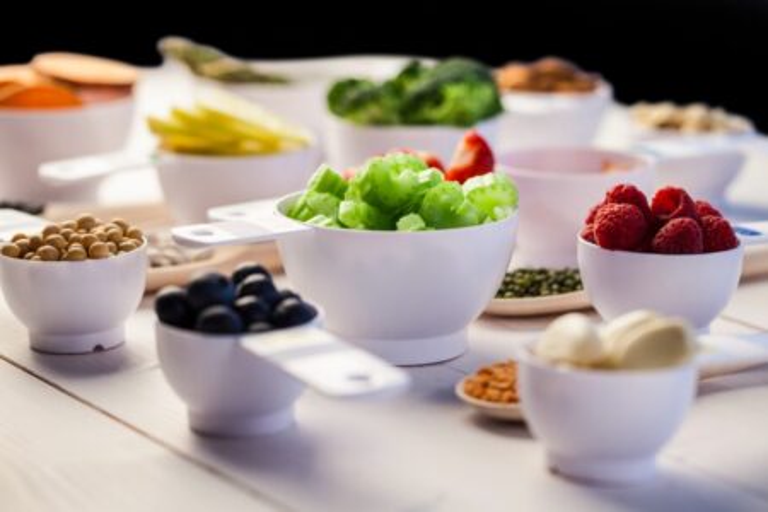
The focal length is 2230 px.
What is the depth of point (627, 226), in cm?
94.8
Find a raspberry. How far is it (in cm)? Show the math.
Position in the image: (678, 238)
Opposite edges: (651, 243), (702, 234)
Span in pixels = √((702 − 651)² + (243 − 234)²) = 52 px
Physical span ≈ 2.2 cm
Distance = focal length × physical span ÷ span in pixels = 2230 × 2.2 ÷ 52 = 94.3 cm
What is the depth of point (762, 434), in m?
0.888
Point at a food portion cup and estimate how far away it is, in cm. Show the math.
Position in the image: (381, 275)
Opposite edges: (173, 231), (490, 299)
Span in pixels = √((490 − 173)² + (299 − 231)²) = 324 px
Physical span ≈ 13.9 cm
Distance = focal length × physical span ÷ span in pixels = 2230 × 13.9 ÷ 324 = 95.7 cm
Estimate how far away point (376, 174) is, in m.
0.955
